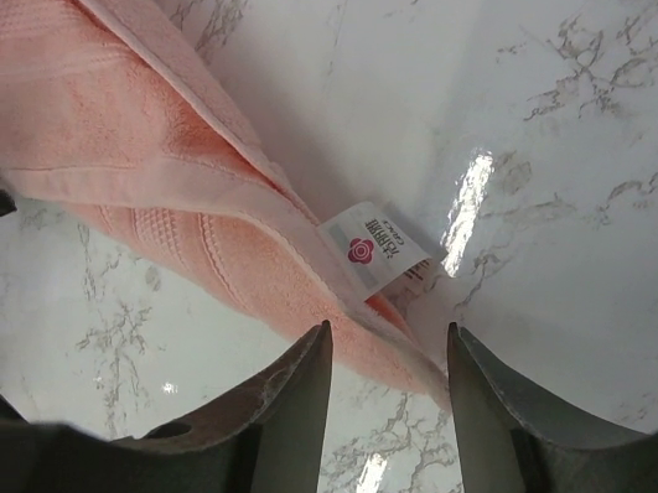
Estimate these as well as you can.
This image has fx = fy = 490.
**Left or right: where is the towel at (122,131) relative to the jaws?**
Left.

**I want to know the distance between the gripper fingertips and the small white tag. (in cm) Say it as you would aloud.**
Three centimetres.

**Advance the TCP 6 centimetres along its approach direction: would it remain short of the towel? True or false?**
True.

